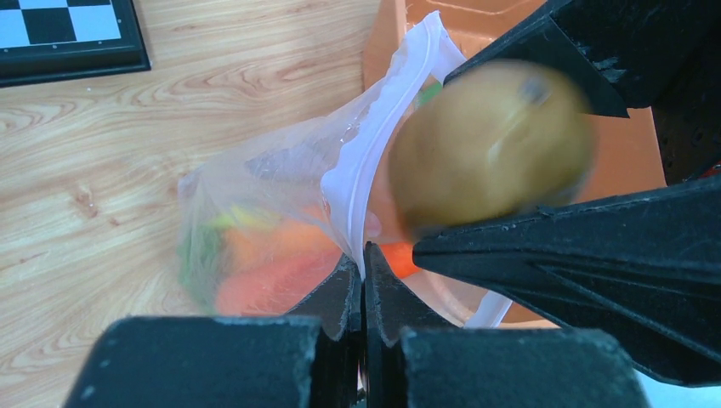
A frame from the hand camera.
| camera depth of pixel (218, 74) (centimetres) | 41.0 |
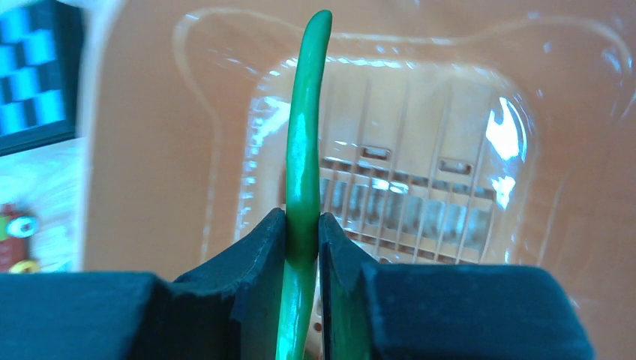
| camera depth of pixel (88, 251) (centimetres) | 19.1 |
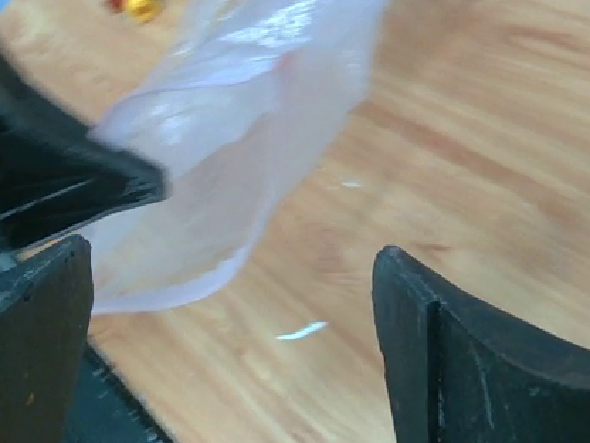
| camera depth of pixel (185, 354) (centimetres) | 43.6 |
